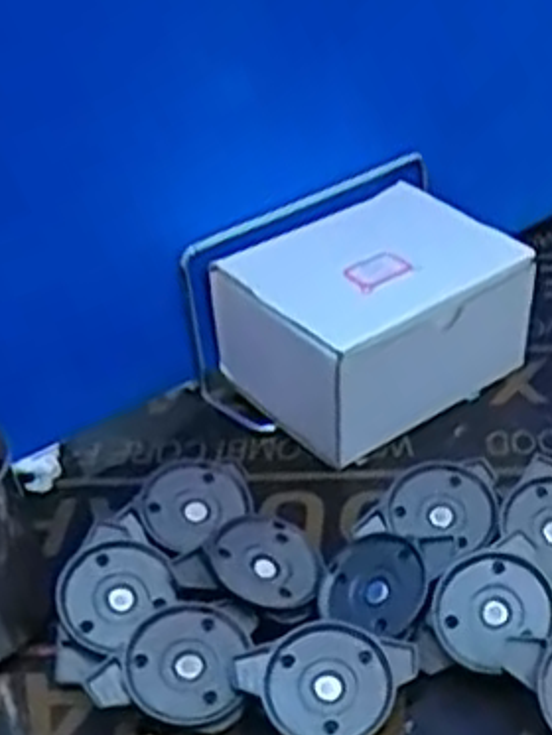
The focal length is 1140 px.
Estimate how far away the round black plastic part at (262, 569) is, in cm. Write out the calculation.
Edge pixels: (207, 563), (322, 564)
Real size ≈ 4.2 cm
Size in pixels = sqrt((322 - 207)^2 + (564 - 563)^2) = 115 px
Distance from the camera = focal length * real size / size in pixels = 1140 * 4.2 / 115 = 41.6 cm
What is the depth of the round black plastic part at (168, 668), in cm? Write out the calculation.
Edge pixels: (84, 689), (237, 689)
Real size ≈ 5.2 cm
Size in pixels = 237 - 84 = 153 px
Distance from the camera = focal length * real size / size in pixels = 1140 * 5.2 / 153 = 38.7 cm
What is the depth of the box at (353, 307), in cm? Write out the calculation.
Edge pixels: (231, 384), (535, 254)
Real size ≈ 15.3 cm
Size in pixels = sqrt((535 - 231)^2 + (384 - 254)^2) = 331 px
Distance from the camera = focal length * real size / size in pixels = 1140 * 15.3 / 331 = 52.7 cm
